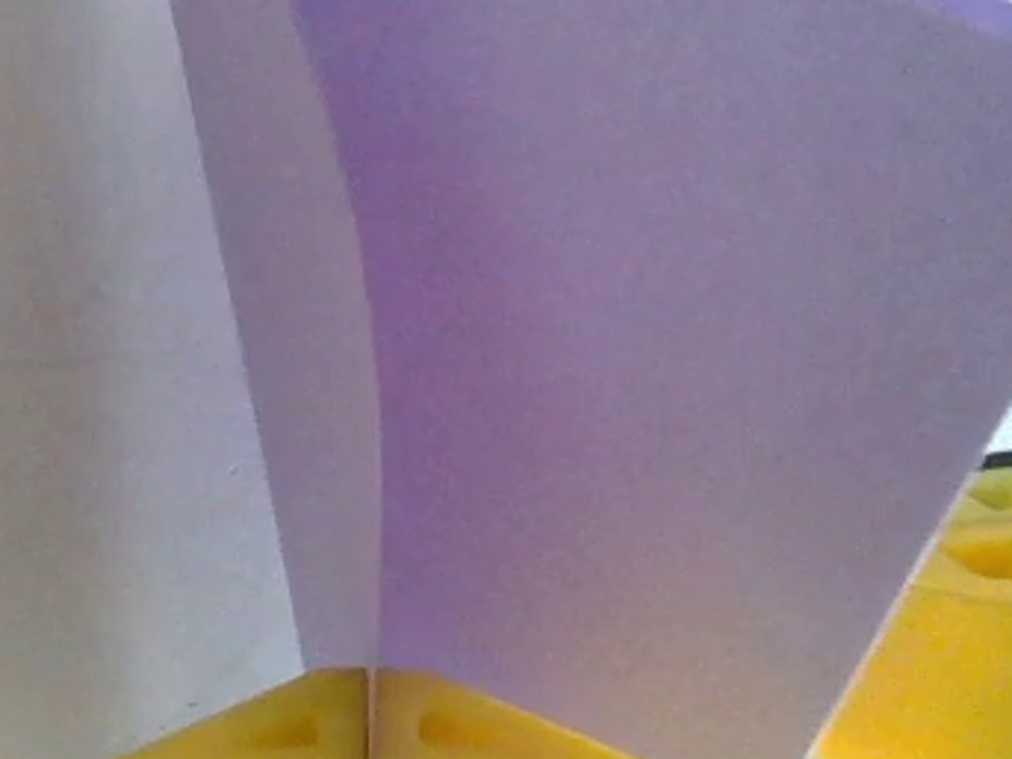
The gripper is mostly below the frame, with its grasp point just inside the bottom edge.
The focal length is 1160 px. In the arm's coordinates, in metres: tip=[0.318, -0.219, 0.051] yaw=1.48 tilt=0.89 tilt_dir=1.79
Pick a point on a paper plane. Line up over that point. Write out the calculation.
Paper plane: at (674, 391)
Spot straight below the gripper: (97, 604)
Gap right in the picture ≈ 0.020 m
Gap up in the picture ≈ 0.027 m
Picture right, in the arm's axes = (cos(yaw), sin(yaw)) = (cos(1.48), sin(1.48)) = (0.091, 0.996)
Picture up, in the arm's axes = (-sin(yaw), cos(yaw)) = (-0.996, 0.091)
Move = gap right · picture right + gap up · picture up = 0.020 · (0.091, 0.996) + 0.027 · (-0.996, 0.091) = (-0.025, 0.022) m
Target = tip + move = (0.318, -0.219) + (-0.025, 0.022) = (0.293, -0.197) m
Length of the move = √((-0.025)² + 0.022²) = 0.033 m
Lined up before the move (within 0.02 m)? 0.033 ≥ 0.02, so no
